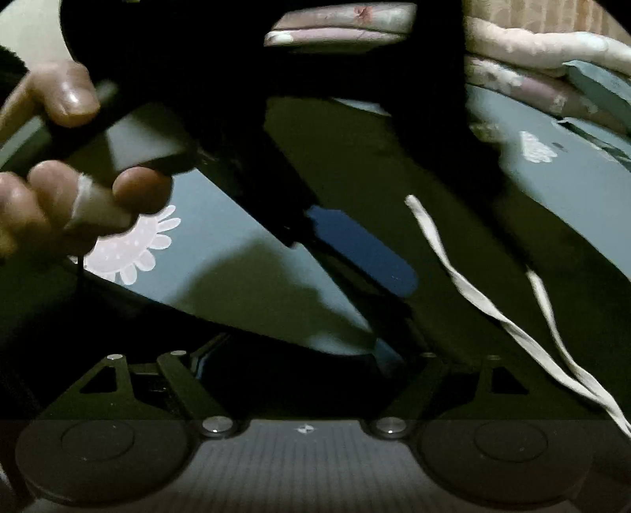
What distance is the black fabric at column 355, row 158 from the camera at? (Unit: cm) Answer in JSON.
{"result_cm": 27.9}
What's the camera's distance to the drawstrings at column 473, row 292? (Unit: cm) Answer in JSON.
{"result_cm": 17.3}
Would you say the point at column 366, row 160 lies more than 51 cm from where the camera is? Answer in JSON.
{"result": false}
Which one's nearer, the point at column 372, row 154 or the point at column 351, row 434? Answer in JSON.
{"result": "point at column 351, row 434"}
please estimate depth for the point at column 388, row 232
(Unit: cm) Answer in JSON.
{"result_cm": 21.4}
